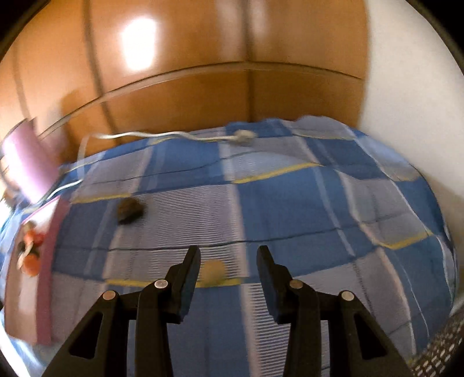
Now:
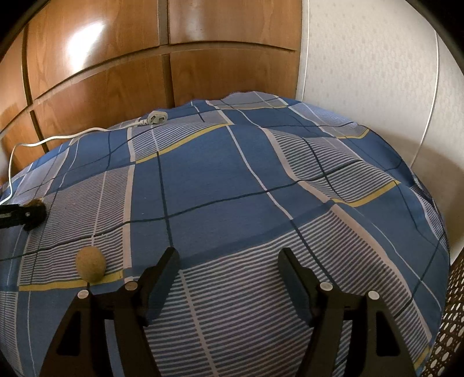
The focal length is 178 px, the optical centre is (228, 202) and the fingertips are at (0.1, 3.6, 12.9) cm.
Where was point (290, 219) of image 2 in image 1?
[350, 253]
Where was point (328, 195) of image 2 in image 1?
[377, 238]
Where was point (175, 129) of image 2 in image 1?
[268, 158]
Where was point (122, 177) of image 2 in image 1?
[224, 195]
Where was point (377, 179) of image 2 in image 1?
[415, 229]
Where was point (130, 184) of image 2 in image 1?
[234, 204]
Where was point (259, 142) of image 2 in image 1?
[337, 185]
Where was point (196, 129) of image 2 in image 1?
[288, 164]
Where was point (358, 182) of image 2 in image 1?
[401, 229]
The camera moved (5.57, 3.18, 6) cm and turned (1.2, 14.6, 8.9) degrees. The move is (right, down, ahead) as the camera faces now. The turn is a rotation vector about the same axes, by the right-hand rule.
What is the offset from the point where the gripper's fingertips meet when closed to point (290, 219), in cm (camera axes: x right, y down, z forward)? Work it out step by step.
Same point in image 1: (350, 253)
Lens distortion: too large to triangulate
Depth ≈ 14.2 cm
Right of the camera ≈ 5.1 cm
Down from the camera ≈ 1.4 cm
Offset = (right, down, depth) - fingertips = (5.1, 1.4, 14.2) - (0.1, 3.6, 12.9) = (5.0, -2.2, 1.3) cm
Between the fingers? no
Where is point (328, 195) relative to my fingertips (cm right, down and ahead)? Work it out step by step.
Same point in image 1: (377, 238)
Lens distortion: too large to triangulate
Depth ≈ 14.9 cm
Right of the camera ≈ 9.4 cm
Down from the camera ≈ -0.7 cm
Offset = (right, down, depth) - fingertips = (9.4, -0.7, 14.9) - (0.1, 3.6, 12.9) = (9.3, -4.3, 2.0) cm
Between the fingers? no
